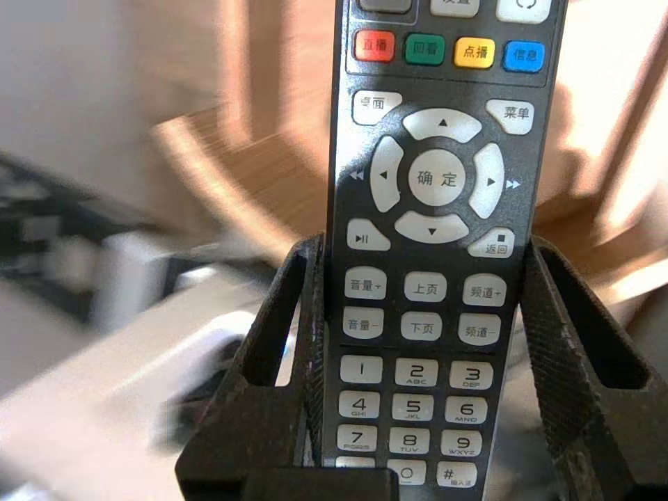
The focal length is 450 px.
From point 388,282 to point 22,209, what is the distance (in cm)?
58.9

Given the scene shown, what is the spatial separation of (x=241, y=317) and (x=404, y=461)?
0.303 m

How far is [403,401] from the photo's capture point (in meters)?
0.118

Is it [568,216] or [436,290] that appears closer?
[436,290]

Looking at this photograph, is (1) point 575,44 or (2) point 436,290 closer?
(2) point 436,290

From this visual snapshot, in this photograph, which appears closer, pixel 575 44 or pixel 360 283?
pixel 360 283

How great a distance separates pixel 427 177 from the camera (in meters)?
0.105

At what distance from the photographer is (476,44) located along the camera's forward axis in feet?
0.314

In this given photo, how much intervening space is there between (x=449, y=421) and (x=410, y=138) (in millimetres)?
75

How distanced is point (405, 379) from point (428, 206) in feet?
0.151

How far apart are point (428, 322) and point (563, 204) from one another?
10.14 inches

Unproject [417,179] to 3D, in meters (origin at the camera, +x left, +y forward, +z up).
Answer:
(-0.020, 0.106, 0.017)

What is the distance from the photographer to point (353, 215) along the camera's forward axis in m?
0.110

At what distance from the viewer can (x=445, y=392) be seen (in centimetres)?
11.6

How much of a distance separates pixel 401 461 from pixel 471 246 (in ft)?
0.206

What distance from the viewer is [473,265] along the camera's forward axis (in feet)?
0.356

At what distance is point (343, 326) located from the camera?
0.384ft

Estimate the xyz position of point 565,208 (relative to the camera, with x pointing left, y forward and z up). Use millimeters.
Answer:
(-172, 319, 31)

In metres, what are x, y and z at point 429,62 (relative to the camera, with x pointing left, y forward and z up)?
(-0.021, 0.098, 0.042)

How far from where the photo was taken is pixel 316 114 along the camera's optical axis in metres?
0.383

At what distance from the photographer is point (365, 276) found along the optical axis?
0.114 m
